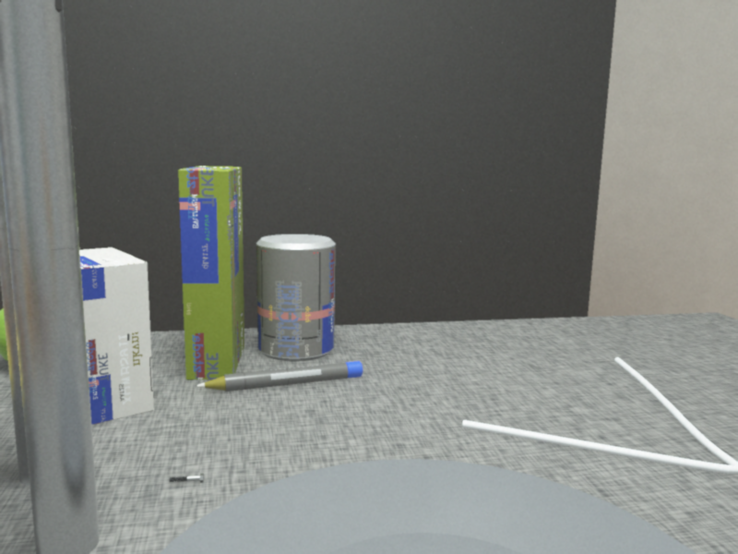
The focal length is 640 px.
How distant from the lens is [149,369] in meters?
0.468

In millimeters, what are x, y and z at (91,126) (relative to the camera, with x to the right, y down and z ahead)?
(-398, -217, 915)

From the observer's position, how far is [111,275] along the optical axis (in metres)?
0.439

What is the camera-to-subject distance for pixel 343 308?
1.045m

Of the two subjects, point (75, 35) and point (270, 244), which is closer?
point (270, 244)

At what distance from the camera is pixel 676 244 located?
8.277 ft

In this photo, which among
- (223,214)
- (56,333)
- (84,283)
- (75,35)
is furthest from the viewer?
(75,35)

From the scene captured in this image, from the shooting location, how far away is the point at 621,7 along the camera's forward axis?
2.579 m

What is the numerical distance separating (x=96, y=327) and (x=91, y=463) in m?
0.153

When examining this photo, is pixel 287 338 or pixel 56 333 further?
pixel 287 338

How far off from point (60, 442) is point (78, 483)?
0.077 ft

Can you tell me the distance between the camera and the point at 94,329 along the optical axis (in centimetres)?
43.8

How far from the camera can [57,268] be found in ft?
0.907

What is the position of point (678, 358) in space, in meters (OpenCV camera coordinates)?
(0.303, 0.080, 0.624)

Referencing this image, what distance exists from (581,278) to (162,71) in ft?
2.503

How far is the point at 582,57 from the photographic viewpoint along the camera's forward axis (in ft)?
3.421

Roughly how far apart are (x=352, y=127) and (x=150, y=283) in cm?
39.2
